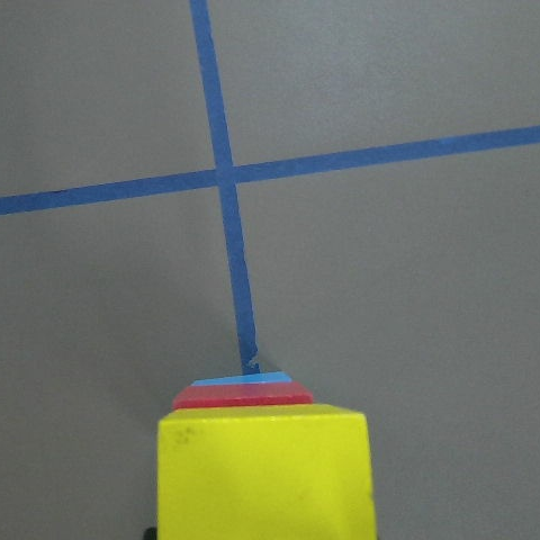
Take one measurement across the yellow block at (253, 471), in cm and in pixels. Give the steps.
Actual size ≈ 5.6 cm
Edges: (159, 471), (370, 471)
Size in the image = 370 - 159 = 211 px
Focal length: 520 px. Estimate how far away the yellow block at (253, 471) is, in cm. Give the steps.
Distance from the camera = focal length × actual size / size in the image = 520 × 5.6 / 211 = 13.8 cm
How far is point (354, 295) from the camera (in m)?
0.284
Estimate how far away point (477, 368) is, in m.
0.278
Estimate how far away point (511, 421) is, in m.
0.274
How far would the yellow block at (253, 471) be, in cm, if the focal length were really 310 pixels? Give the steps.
Distance from the camera = focal length × actual size / size in the image = 310 × 5.6 / 211 = 8.2 cm
